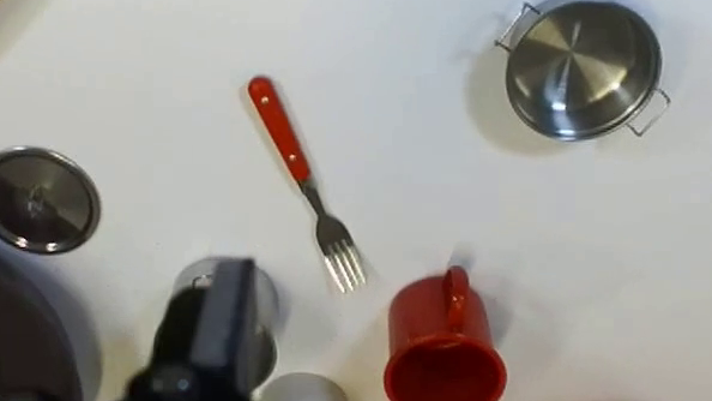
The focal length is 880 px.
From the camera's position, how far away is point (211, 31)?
2.004 ft

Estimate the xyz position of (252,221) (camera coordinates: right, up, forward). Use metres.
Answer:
(-0.082, -0.017, 0.691)

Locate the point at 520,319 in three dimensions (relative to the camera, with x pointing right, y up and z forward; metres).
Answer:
(0.136, -0.099, 0.733)

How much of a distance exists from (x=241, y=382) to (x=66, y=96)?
0.559 meters

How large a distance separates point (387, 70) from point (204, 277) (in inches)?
8.87

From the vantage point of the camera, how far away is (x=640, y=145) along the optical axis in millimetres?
649

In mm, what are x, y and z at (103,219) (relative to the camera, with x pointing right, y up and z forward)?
(-202, -15, 695)

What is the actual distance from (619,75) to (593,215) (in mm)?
134

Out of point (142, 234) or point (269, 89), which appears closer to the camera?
point (269, 89)

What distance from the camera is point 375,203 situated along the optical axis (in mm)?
680

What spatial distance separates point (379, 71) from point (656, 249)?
0.262 metres

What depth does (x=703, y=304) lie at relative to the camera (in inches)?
28.38

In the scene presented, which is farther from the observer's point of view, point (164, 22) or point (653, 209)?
point (653, 209)

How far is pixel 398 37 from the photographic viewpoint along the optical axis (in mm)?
611

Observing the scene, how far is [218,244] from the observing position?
0.705 meters

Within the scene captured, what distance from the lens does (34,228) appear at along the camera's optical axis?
0.701 metres

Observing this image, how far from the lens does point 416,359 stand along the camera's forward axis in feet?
2.250

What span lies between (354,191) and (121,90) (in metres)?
0.189

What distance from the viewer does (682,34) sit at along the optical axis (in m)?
0.605

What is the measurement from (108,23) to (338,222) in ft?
0.742
